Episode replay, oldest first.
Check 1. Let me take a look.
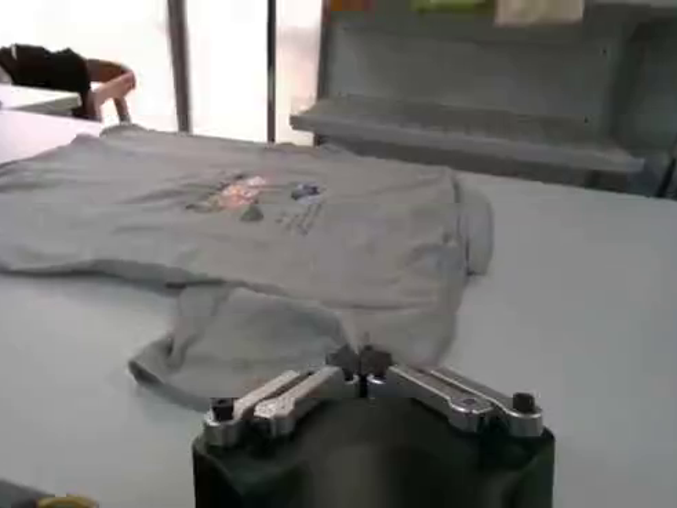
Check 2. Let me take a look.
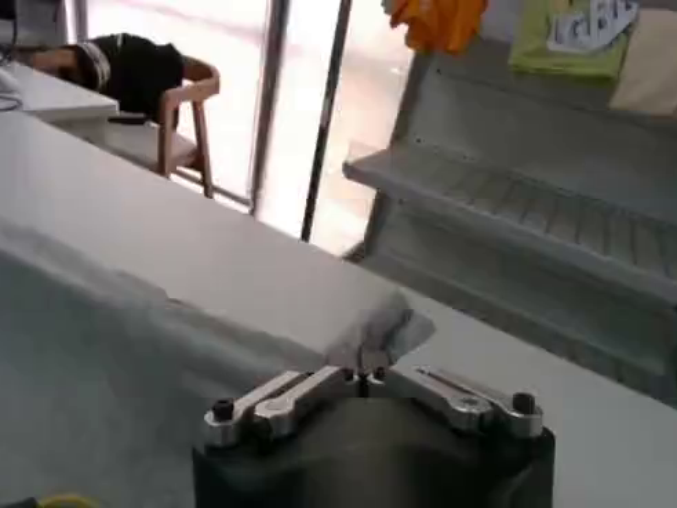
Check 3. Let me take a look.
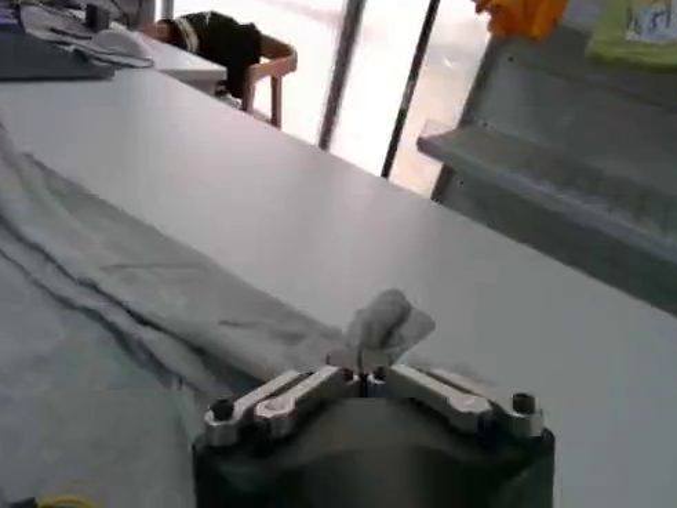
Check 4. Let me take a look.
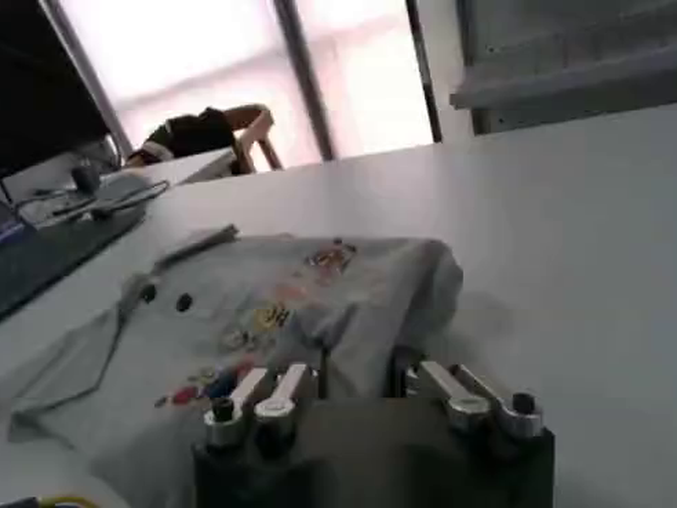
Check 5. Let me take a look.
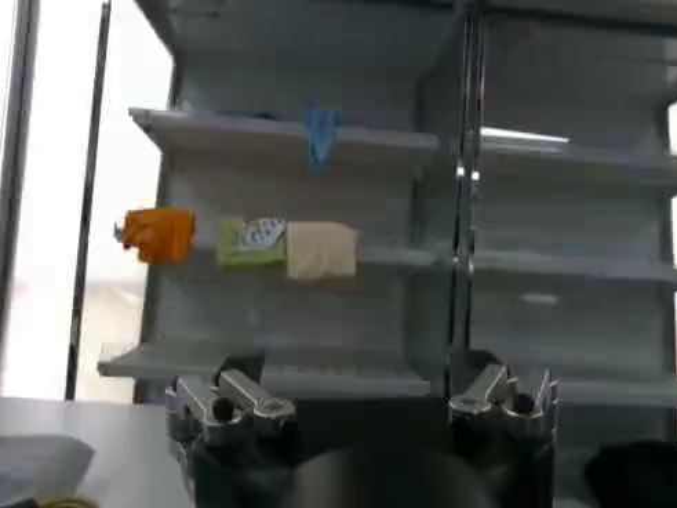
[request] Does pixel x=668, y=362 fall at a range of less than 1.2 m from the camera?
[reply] no
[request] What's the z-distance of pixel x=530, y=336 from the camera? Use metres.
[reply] Pixel x=530, y=336 sits about 1.630 m away.
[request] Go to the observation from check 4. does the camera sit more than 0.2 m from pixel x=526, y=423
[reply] no
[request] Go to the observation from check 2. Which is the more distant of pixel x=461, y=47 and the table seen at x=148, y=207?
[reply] I think pixel x=461, y=47.
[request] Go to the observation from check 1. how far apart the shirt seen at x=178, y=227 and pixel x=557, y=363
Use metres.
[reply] Roughly 0.346 m in a straight line.
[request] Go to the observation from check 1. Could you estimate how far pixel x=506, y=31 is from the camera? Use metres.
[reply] I'd say 1.359 m.
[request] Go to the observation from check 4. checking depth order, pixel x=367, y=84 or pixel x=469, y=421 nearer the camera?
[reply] Pixel x=469, y=421 is closer.
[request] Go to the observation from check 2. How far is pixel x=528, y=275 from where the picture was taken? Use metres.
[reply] 1.305 m or so.
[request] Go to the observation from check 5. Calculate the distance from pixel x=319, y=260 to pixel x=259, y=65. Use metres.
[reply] I get 0.870 m.
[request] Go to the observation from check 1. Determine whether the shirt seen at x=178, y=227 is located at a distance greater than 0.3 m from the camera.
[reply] yes
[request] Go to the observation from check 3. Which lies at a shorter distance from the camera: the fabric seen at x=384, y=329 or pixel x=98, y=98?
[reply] The fabric seen at x=384, y=329 is nearer.
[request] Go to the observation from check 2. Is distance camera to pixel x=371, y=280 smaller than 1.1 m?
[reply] yes
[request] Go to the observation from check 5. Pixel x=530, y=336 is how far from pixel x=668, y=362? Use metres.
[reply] Close to 0.525 m.
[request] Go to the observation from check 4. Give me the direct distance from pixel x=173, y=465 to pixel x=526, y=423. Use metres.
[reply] Somewhere around 0.162 m.
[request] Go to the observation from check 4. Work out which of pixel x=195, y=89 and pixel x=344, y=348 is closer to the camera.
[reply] Pixel x=344, y=348 is in front.
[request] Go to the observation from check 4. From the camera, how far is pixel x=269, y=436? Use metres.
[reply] Pixel x=269, y=436 sits about 0.124 m away.
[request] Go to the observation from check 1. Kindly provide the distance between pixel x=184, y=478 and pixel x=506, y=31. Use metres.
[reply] Best guess: 1.499 m.
